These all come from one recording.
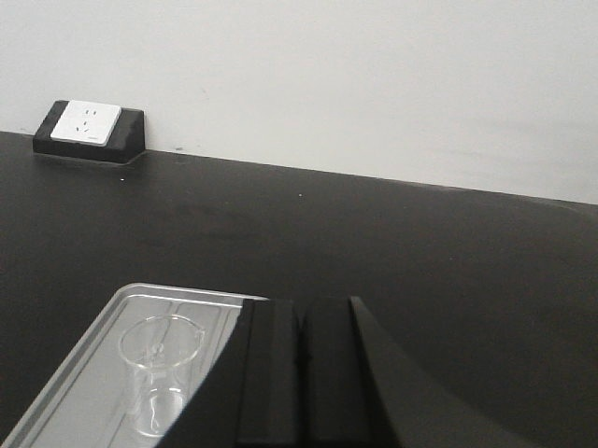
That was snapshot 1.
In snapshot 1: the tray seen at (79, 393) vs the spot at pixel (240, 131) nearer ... tray seen at (79, 393)
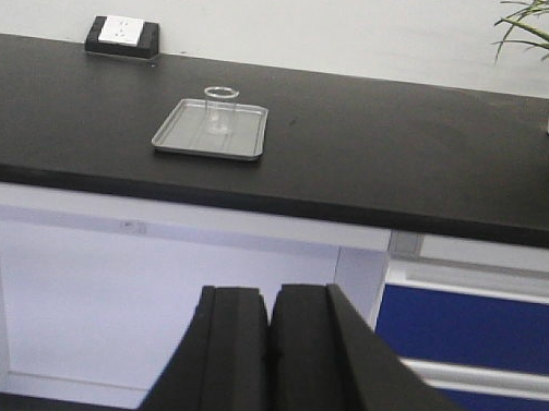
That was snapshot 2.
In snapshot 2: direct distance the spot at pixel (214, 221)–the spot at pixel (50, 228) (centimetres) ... 58.9
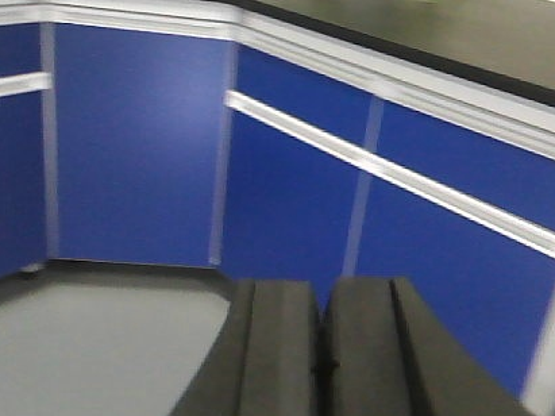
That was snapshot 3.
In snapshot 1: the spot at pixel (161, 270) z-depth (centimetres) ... 46.8
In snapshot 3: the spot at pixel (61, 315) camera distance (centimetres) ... 159.3
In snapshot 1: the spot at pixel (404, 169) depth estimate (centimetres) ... 80.4
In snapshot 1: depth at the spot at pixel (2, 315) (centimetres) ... 38.0
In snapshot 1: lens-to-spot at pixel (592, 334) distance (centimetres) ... 44.7
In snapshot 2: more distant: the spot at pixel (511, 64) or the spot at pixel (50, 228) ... spot at pixel (511, 64)
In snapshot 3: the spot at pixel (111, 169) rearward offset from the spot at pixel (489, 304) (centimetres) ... 43.0
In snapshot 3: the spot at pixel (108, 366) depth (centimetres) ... 145.6
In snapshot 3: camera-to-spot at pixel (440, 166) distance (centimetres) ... 111.4
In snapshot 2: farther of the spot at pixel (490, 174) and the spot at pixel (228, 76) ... spot at pixel (228, 76)
